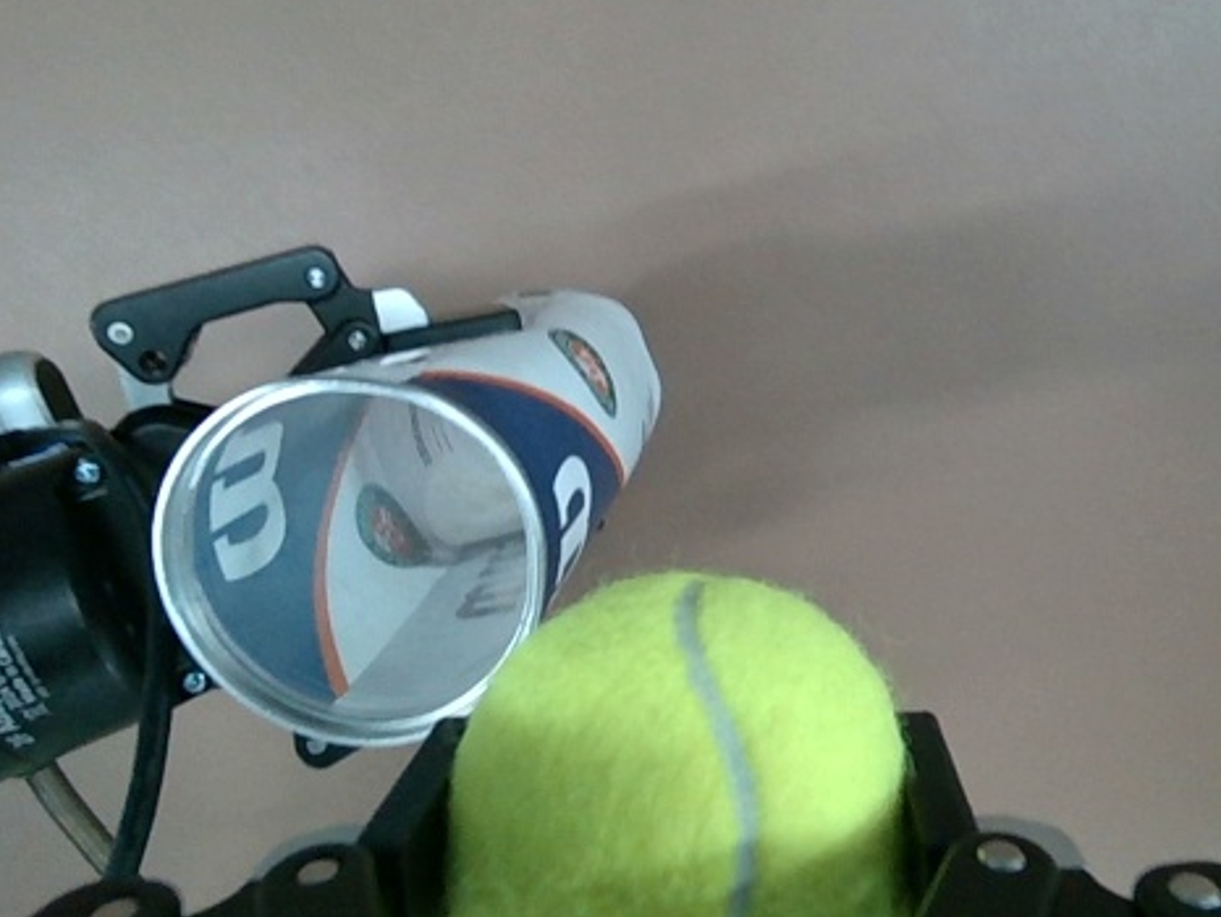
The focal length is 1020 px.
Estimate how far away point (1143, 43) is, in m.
0.411
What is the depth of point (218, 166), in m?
0.447
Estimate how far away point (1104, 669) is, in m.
0.476
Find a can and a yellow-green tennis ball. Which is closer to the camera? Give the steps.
Can: pixel (383, 554), depth ~ 27.0 cm
Yellow-green tennis ball: pixel (682, 789), depth ~ 12.2 cm
Comparison: 12.2 < 27.0
Closer: yellow-green tennis ball
